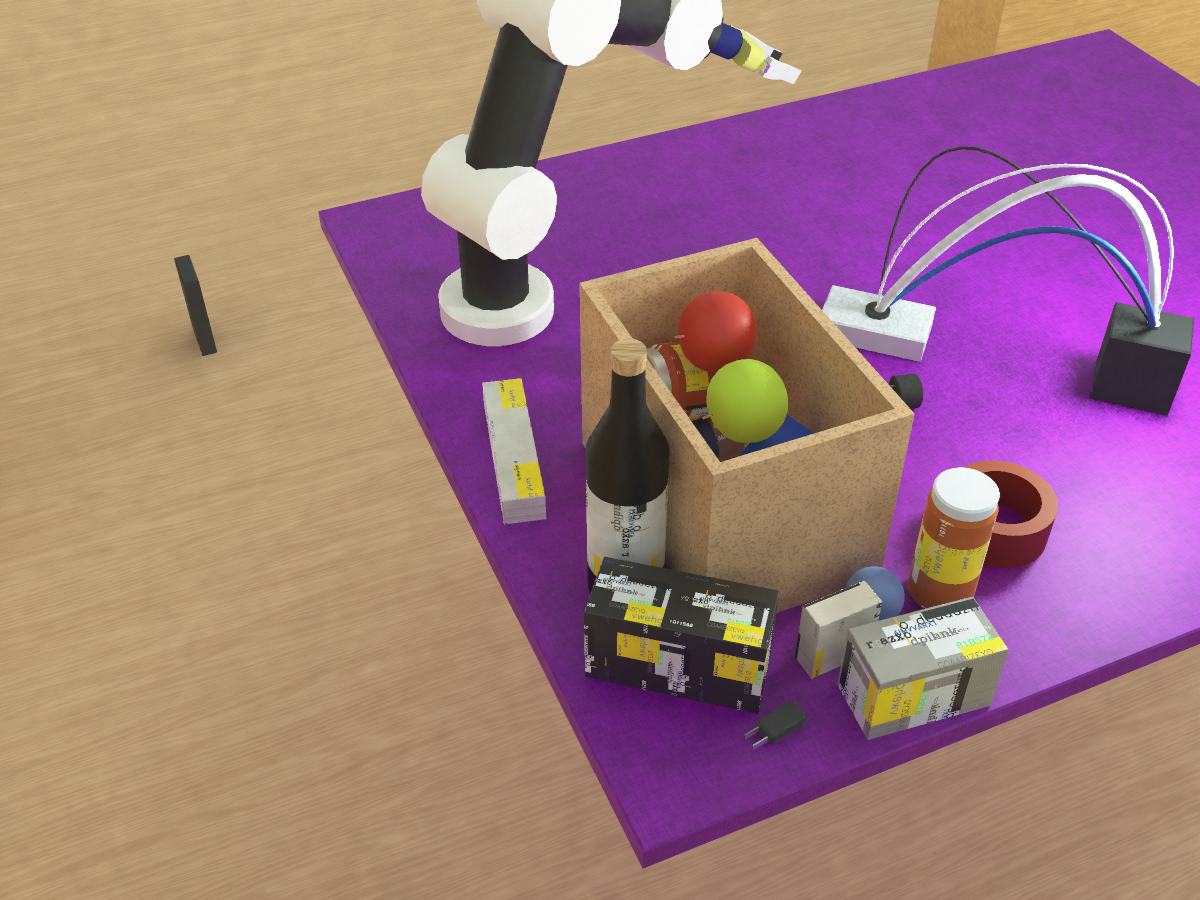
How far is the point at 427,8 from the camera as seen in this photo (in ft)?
14.30

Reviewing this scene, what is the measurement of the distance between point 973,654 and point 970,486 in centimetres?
15.8

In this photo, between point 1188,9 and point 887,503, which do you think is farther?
point 1188,9

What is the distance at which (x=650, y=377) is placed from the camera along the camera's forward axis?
1.23 meters

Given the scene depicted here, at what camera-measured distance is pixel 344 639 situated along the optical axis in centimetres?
246.0

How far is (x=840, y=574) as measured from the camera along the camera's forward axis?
131.1 centimetres

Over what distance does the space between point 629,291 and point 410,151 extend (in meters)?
2.51

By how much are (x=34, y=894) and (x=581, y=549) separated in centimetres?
127.6

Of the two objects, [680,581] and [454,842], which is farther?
[454,842]

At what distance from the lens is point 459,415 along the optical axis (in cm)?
152.3

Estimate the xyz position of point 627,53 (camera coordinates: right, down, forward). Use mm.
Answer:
(85, -1224, 4125)

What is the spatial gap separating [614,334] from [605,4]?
1.319 feet

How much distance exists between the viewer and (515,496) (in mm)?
1377

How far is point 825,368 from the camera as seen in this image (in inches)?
51.23

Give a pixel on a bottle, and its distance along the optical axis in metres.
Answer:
[626, 471], 1.180 metres

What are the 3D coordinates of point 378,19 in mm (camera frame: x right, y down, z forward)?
(-713, -1386, 4302)

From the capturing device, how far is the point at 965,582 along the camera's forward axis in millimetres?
1270
